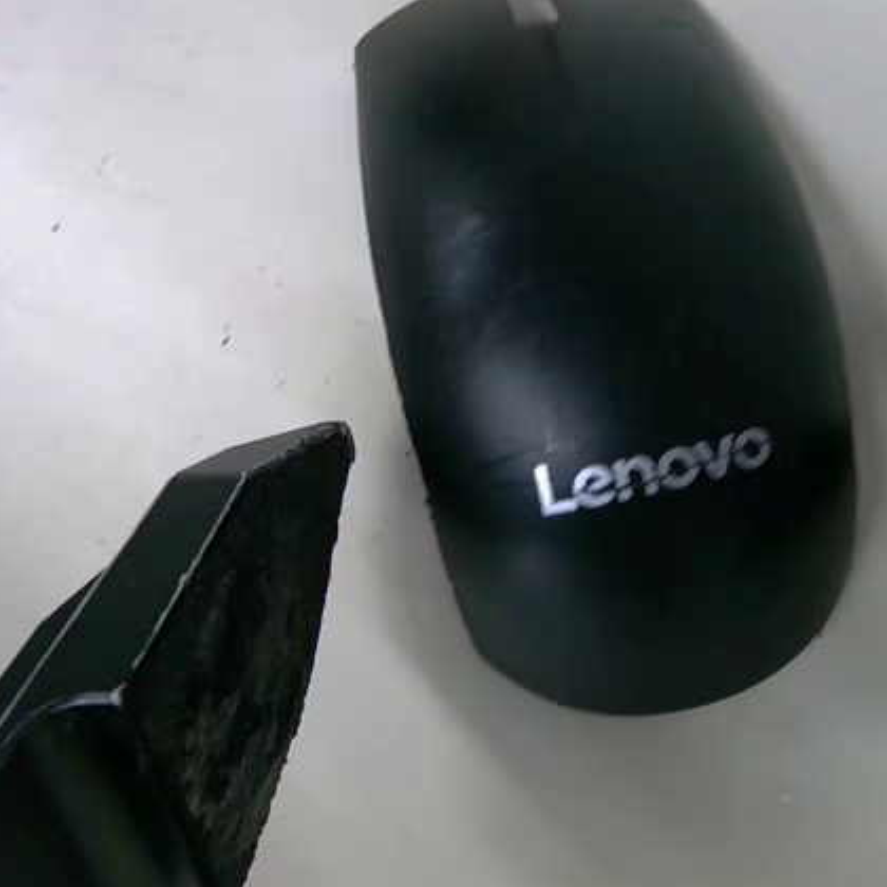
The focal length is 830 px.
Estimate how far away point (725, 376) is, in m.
0.096
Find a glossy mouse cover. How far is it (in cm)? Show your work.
Pixel: (602, 275)
Edge pixels: (401, 385), (824, 284)
Apparent span = √((824 - 401)² + (385 - 284)²) = 435 px
True span ≈ 5.6 cm
Distance from the camera = focal length · true span / apparent span = 830 · 5.6 / 435 = 10.7 cm
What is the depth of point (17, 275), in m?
0.124
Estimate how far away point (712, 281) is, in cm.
10.1
